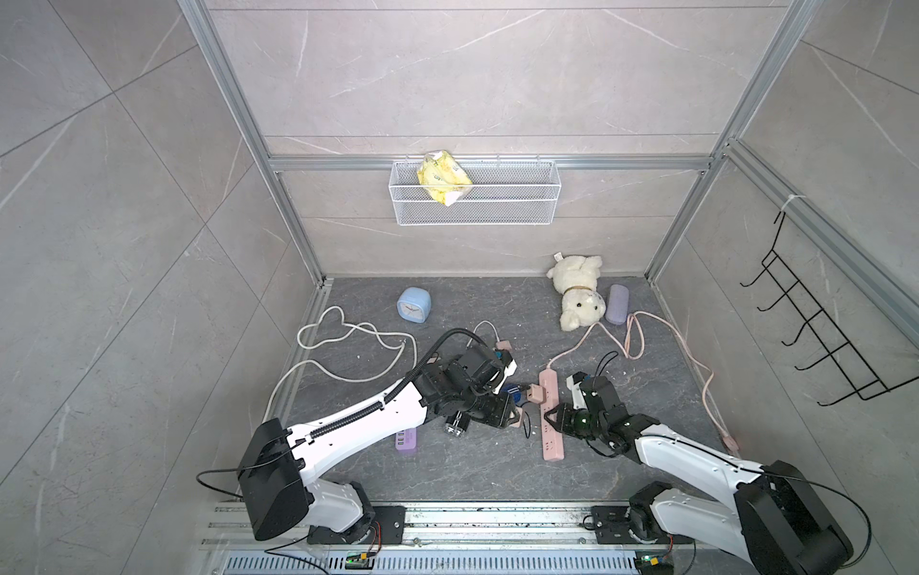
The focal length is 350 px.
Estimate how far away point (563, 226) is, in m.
1.111
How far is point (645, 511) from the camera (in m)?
0.655
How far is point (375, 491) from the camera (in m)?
0.801
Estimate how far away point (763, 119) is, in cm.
81.1
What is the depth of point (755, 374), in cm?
84.4
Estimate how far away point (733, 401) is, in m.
0.918
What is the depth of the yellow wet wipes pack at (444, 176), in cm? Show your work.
Endpoints: (429, 190), (458, 161)
True size: about 10.9 cm
Apparent size = sqrt((458 - 429)^2 + (190 - 161)^2) = 41 px
Distance = focal length * true size / apparent size = 350 * 10.9 / 41 = 93.0 cm
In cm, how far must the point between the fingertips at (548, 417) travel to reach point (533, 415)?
4.5
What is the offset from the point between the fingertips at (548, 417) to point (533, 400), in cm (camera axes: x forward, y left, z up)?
0.9, 3.6, 3.9
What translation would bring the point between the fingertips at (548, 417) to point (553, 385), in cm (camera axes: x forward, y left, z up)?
4.0, -2.2, 7.2
